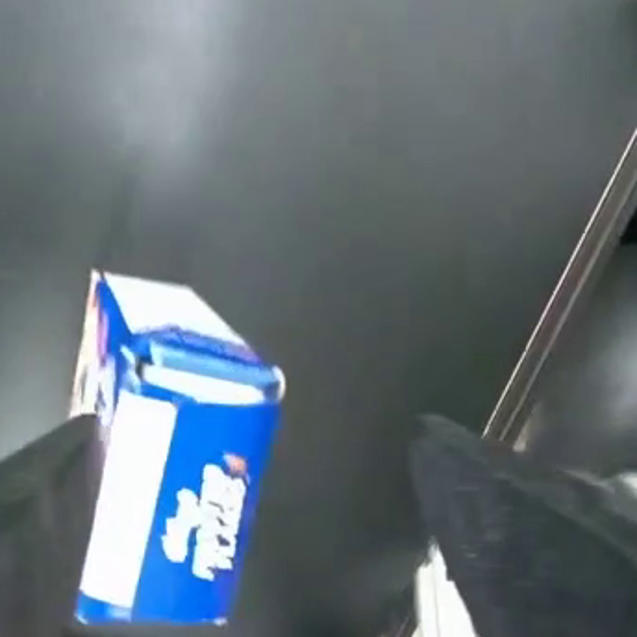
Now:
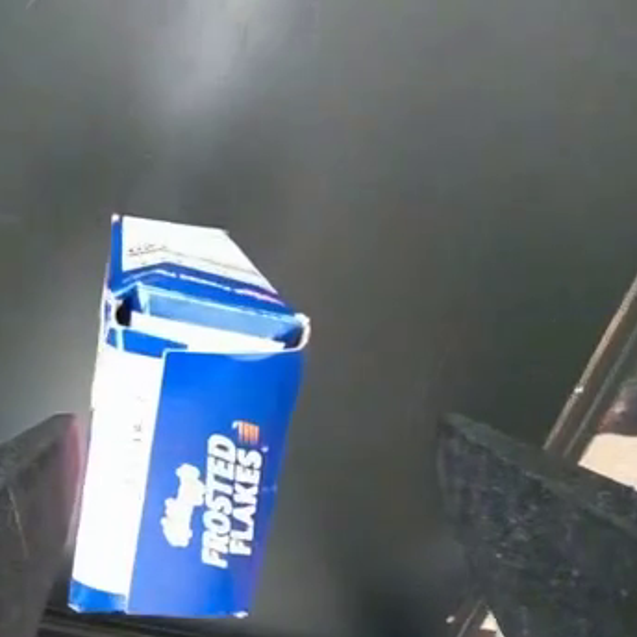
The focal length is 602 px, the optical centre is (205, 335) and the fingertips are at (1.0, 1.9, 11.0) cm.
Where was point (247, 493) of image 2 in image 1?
[232, 516]
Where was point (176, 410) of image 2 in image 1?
[183, 445]
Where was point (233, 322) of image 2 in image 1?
[224, 373]
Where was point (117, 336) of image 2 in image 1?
[135, 384]
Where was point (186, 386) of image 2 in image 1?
[191, 425]
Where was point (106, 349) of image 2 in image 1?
[124, 393]
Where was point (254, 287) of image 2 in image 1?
[236, 346]
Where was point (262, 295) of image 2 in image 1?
[243, 353]
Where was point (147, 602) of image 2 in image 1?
[147, 611]
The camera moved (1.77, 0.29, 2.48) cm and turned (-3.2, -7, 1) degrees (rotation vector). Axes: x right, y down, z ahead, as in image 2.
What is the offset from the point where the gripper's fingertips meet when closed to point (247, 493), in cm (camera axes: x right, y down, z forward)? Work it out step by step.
Same point in image 1: (232, 516)
Lens distortion: small
With the camera's turn undone = (232, 516) rotated by (3.2, 7, -1) degrees = (308, 481)
Disparity in x = 308 − 247 = 61 px
Pixels from centre = 308 − 205 = 103 px
Depth = (focal length × move right − pixels from centre × move ahead) ÷ disparity = (602 × 1.77 − 103 × 2.48) ÷ 61 = (1065.54 − 255.44) ÷ 61 = 810.1 ÷ 61 = 13.3 cm
Right of the camera = (x − centre x) × depth ÷ focal length = (247 − 205) × 13.3 ÷ 602 = 0.9 cm
Down from the camera = (y − centre y) × depth ÷ focal length = (493 − 335) × 13.3 ÷ 602 = 3.5 cm
From the fingertips = (right, down, depth) − fingertips = (0.9, 3.5, 13.3) − (1.0, 1.9, 11.0) = (-0.1, 1.6, 2.3) cm
Is that point where the fingertips would close? no
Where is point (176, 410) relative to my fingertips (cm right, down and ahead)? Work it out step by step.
Same point in image 1: (183, 445)
Lens distortion: small
With the camera's turn undone = (183, 445) rotated by (3.2, 7, -1) degrees = (258, 411)
Disparity in x = 258 − 176 = 82 px
Pixels from centre = 258 − 205 = 53 px
Depth = (focal length × move right − pixels from centre × move ahead) ÷ disparity = (602 × 1.77 − 53 × 2.48) ÷ 82 = (1065.54 − 131.44) ÷ 82 = 934.1 ÷ 82 = 11.4 cm
Right of the camera = (x − centre x) × depth ÷ focal length = (176 − 205) × 11.4 ÷ 602 = -0.5 cm
Down from the camera = (y − centre y) × depth ÷ focal length = (410 − 335) × 11.4 ÷ 602 = 1.4 cm
From the fingertips = (right, down, depth) − fingertips = (-0.5, 1.4, 11.4) − (1.0, 1.9, 11.0) = (-1.5, -0.5, 0.4) cm
Is that point where the fingertips would close? maybe
